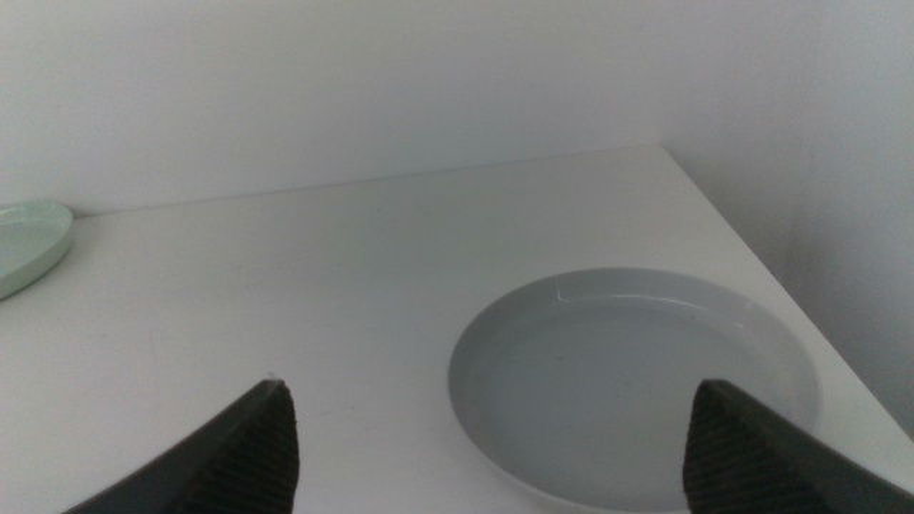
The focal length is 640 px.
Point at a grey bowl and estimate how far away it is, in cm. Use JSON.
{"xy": [637, 379], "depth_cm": 35.8}
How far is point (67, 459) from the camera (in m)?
0.351
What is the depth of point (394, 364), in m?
0.392
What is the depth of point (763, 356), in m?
0.359
